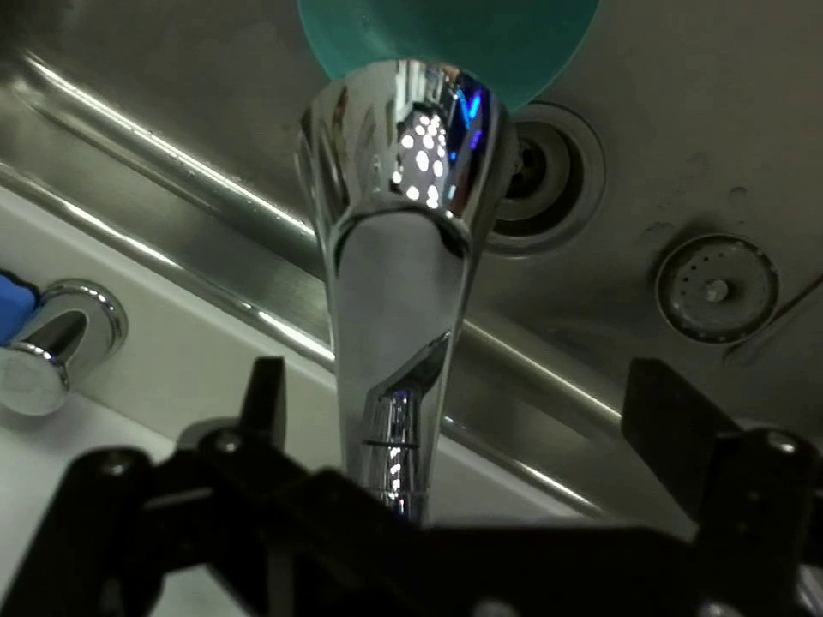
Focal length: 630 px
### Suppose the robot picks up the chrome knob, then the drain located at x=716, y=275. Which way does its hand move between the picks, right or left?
Right

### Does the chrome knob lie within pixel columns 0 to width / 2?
Yes

